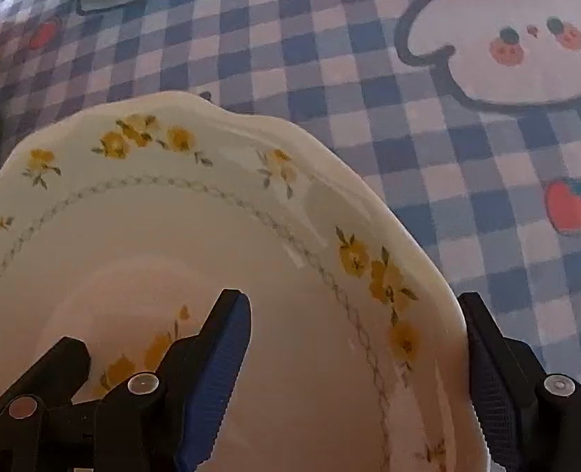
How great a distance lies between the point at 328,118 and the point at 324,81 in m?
0.02

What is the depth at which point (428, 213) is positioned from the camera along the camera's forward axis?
0.471ft

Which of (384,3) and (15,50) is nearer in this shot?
(384,3)

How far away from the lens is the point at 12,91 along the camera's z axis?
0.674ft

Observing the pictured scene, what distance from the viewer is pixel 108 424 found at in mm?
69

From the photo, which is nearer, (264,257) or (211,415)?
(211,415)

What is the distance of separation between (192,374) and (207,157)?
0.240 ft

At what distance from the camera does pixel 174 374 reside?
84 mm

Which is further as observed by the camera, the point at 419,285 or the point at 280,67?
the point at 280,67

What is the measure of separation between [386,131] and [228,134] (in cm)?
6.2

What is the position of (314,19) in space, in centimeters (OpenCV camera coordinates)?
(0.9, -9.7, 17.5)

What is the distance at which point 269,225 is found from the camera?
0.13 m

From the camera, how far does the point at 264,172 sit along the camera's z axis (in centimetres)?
12.5

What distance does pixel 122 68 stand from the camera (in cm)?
18.9

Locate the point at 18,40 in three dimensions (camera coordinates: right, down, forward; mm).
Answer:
(-186, -121, 220)

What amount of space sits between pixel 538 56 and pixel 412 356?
14.0 cm

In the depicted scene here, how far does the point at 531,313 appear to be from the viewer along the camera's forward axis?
0.419 ft

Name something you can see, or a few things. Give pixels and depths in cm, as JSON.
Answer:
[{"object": "checked tablecloth", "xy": [488, 6], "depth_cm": 16.1}]
